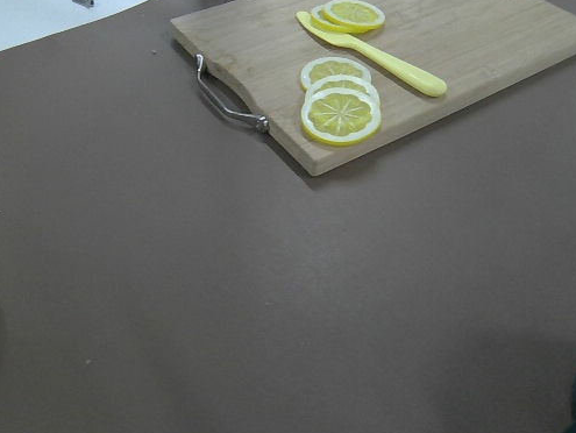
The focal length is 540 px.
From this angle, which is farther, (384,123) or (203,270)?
(384,123)

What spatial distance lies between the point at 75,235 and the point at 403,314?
213 mm

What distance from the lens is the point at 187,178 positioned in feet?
1.271

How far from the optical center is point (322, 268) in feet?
1.101

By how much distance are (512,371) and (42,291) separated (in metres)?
0.270

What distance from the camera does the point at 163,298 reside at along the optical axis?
32.0cm

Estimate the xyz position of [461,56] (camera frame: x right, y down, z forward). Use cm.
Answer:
(14.9, -13.7, 46.5)

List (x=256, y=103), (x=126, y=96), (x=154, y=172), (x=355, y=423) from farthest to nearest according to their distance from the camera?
1. (x=126, y=96)
2. (x=256, y=103)
3. (x=154, y=172)
4. (x=355, y=423)

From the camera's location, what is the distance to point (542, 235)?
0.354 meters

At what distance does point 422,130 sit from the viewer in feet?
1.391

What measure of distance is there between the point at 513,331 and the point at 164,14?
43.8cm

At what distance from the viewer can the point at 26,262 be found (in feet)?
1.103

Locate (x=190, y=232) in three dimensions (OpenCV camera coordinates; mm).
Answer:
(-64, 10, 354)

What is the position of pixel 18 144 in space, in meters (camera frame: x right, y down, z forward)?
(-0.208, -0.055, 0.412)

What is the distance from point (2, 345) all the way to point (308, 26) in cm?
35.8

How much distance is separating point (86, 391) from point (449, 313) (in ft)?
0.668

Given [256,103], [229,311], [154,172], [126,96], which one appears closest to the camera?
[229,311]

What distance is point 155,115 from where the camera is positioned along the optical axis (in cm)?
43.6

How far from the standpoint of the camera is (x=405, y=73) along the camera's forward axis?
433 millimetres

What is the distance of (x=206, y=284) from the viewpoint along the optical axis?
32.7 centimetres

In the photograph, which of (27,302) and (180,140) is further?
(180,140)

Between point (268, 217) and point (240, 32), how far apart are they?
0.215 metres

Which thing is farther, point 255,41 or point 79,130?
point 255,41
